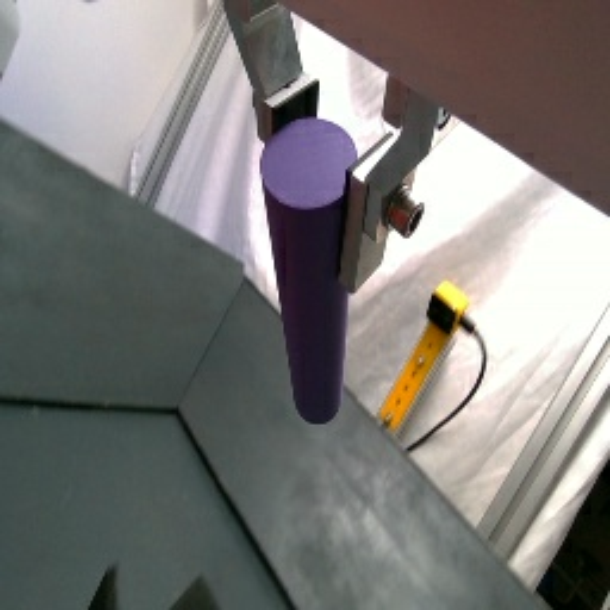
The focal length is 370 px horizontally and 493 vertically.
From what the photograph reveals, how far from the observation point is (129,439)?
427 mm

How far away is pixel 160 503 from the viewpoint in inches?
15.21

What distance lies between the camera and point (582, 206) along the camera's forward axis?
523 mm

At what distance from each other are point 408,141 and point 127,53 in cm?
99.1

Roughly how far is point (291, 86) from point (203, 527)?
1.224ft

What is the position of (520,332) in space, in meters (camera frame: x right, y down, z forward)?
(0.321, 0.027, 0.532)

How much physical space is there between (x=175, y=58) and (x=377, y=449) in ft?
2.95

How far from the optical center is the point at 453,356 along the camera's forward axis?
0.58 meters

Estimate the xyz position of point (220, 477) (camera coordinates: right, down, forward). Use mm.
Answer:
(-96, 158, 461)

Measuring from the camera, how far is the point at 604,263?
1.638 ft

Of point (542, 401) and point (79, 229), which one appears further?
point (542, 401)

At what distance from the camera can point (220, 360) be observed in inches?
22.23

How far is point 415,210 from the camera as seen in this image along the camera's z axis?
4.15 inches

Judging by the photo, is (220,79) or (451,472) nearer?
(451,472)

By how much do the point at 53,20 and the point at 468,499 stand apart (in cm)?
101.5

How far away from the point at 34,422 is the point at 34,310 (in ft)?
0.28

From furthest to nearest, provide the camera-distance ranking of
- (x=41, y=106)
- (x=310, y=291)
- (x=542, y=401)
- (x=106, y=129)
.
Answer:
(x=106, y=129) → (x=41, y=106) → (x=542, y=401) → (x=310, y=291)

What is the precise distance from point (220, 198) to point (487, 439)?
0.64 meters

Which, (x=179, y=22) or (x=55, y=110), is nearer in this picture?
(x=55, y=110)

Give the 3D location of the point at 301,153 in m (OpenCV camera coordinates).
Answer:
(0.001, -0.038, 0.122)

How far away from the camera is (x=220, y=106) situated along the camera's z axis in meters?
0.91

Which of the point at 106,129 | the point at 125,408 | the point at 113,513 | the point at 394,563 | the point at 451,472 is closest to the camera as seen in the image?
the point at 113,513

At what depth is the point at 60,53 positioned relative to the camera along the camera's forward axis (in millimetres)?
788
